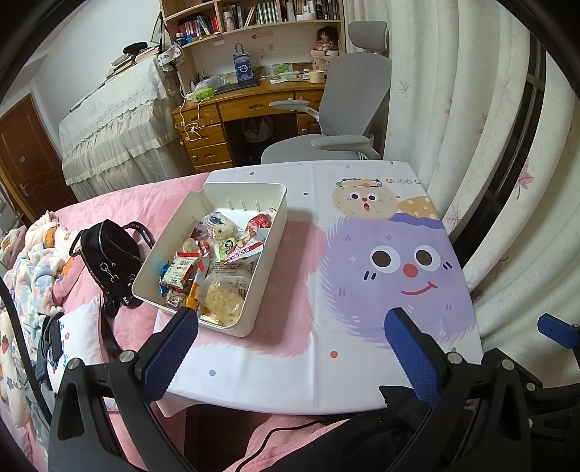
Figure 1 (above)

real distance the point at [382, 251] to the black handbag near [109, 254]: 30 inches
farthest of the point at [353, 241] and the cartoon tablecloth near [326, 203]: the cartoon tablecloth near [326, 203]
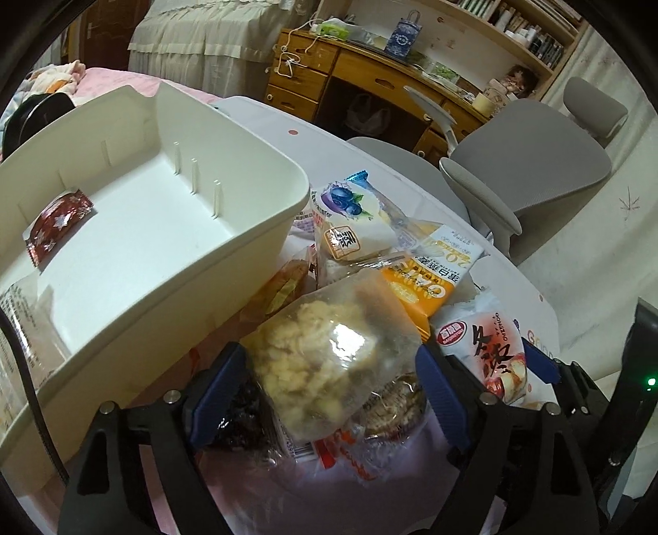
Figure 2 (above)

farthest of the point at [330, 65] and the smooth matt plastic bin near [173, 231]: the point at [330, 65]
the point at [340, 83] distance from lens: 39 inches
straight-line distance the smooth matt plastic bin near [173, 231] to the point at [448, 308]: 8 inches
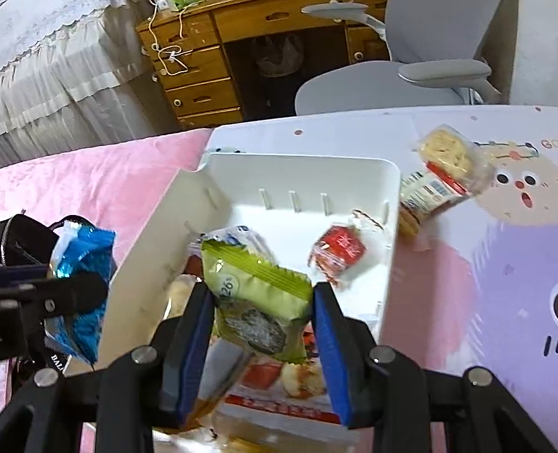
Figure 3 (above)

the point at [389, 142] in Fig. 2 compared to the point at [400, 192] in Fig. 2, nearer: the point at [400, 192] in Fig. 2
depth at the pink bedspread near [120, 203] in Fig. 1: 35 inches
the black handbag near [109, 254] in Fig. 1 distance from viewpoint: 21 inches
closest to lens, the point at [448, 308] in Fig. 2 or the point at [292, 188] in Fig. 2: the point at [292, 188] in Fig. 2
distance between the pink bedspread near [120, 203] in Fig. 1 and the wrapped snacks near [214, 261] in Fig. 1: 36 inches
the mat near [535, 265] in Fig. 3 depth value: 11 inches
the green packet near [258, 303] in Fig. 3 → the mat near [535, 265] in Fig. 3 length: 13 inches
